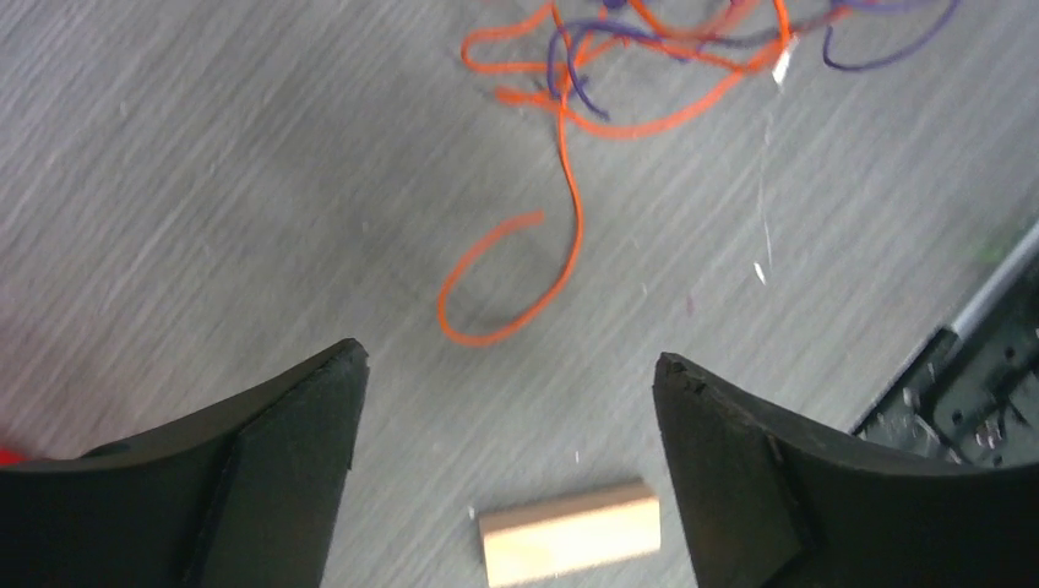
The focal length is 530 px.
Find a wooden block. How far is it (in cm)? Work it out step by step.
Pixel: (582, 532)
Edge pixels: (484, 552), (659, 516)
Apparent size = √((659 − 484)² + (552 − 516)²) = 179 px
Actual size ≈ 7.4 cm
Distance = focal length × actual size ÷ apparent size = 530 × 7.4 ÷ 179 = 21.9 cm
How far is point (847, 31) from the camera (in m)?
0.22
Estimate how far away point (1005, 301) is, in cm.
25.8
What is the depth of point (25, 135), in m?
0.16
